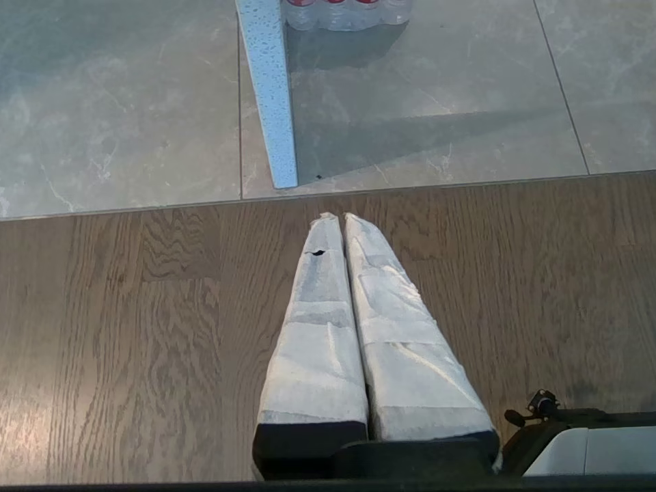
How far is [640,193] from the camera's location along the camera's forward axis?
80.5 cm

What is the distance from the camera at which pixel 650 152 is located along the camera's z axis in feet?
2.732

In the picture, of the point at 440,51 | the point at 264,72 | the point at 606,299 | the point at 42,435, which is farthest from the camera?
the point at 440,51

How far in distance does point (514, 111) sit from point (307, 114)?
0.389 meters

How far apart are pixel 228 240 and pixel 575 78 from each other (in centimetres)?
73.2

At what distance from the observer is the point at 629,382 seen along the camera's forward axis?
2.284ft

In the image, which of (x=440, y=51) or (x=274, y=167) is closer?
(x=274, y=167)

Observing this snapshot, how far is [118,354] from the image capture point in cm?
67.9

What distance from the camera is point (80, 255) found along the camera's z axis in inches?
28.84

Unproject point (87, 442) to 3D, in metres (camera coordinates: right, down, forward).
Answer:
(-0.360, 0.294, 0.635)

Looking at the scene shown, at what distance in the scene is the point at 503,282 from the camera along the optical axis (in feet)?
2.440

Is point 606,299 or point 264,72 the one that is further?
point 606,299

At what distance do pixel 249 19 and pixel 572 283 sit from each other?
0.636 metres

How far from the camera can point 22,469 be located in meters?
0.619

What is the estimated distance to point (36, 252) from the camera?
2.401ft

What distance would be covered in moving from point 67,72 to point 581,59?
1022mm

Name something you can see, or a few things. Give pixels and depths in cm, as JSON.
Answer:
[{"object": "brown wooden floorboards", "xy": [1, 409], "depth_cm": 64.6}]

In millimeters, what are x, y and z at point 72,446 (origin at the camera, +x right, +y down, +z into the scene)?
(-381, 300, 632)
